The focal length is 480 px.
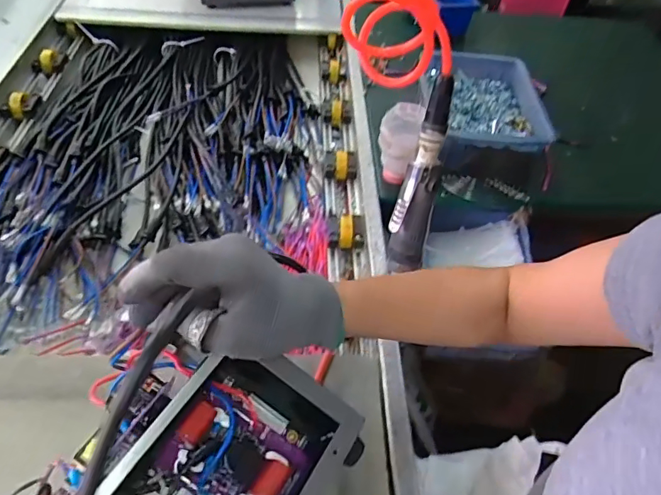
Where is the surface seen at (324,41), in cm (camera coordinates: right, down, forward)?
(-1.3, -44.7, 104.7)

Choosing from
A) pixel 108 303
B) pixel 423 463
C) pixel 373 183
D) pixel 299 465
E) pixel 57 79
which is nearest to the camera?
pixel 299 465

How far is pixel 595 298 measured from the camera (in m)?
0.365

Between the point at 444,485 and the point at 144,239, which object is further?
the point at 144,239

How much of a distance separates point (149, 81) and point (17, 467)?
73.2cm

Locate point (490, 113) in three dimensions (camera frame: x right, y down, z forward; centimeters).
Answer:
(25.8, -21.6, 77.3)

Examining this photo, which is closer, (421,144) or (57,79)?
(421,144)

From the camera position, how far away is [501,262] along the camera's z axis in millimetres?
694

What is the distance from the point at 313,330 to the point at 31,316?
0.463 m

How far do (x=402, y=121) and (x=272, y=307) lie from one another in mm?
424

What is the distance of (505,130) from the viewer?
2.483ft

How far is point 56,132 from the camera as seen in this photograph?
2.573 feet

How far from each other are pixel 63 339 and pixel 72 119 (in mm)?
409

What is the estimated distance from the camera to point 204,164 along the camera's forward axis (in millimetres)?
734

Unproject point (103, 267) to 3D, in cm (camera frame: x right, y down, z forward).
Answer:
(-32.0, 2.9, 68.7)

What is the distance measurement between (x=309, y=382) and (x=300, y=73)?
871 mm

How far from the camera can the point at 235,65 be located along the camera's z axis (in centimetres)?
102.1

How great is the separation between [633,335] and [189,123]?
712 millimetres

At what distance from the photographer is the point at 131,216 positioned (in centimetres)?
75.4

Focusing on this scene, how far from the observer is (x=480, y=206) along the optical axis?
72.0 centimetres

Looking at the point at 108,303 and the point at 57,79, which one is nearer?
the point at 108,303

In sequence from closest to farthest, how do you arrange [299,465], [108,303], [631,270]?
[631,270], [299,465], [108,303]

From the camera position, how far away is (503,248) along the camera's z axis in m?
0.713
